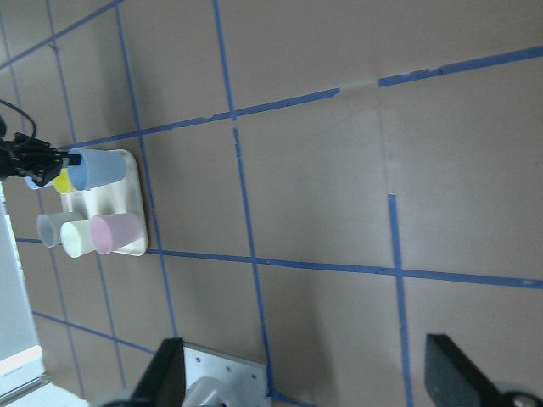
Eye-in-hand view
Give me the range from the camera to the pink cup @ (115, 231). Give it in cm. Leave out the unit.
74.5
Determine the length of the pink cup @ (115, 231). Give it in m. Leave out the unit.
0.099
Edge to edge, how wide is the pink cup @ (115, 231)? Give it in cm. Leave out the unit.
6.8
